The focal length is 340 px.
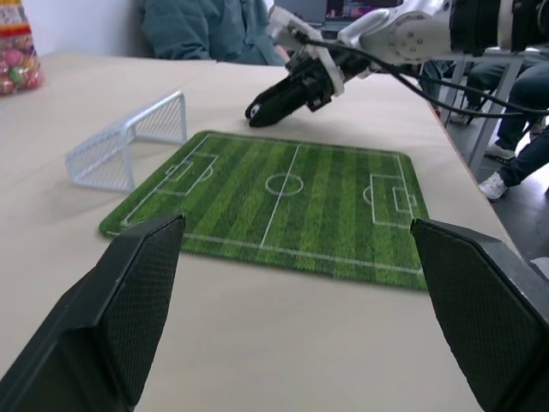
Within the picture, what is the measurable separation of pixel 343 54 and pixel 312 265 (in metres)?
0.276

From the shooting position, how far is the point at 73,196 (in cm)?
27.7

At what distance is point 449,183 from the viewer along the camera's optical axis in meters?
0.305

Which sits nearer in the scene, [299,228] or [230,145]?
[299,228]

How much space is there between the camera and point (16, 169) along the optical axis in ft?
1.036

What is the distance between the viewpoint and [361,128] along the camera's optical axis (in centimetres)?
41.0

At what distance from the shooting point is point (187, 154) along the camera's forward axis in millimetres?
341

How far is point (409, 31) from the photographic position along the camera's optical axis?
1.121ft

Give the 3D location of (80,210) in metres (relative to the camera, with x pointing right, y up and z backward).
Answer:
(-0.150, -0.003, -0.261)

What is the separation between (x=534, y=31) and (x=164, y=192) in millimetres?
346

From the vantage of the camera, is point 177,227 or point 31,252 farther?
point 31,252

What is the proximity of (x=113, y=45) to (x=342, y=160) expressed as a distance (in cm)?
80.2

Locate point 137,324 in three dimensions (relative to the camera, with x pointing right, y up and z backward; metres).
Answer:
(-0.028, -0.024, -0.069)

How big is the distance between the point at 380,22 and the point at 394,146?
13.3cm

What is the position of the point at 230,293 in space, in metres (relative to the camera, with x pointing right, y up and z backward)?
(-0.025, -0.049, -0.195)

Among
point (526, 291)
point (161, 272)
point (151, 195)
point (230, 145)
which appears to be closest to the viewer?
point (526, 291)

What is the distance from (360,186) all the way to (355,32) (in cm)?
19.6

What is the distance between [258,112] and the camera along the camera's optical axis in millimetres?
397

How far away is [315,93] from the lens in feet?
1.262

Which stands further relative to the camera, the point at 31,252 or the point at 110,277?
the point at 31,252

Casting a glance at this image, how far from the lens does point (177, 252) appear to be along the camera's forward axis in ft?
0.313

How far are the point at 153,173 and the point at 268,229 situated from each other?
13.2 cm

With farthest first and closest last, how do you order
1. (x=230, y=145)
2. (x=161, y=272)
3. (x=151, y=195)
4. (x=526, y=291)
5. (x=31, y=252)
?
(x=230, y=145) → (x=151, y=195) → (x=31, y=252) → (x=161, y=272) → (x=526, y=291)
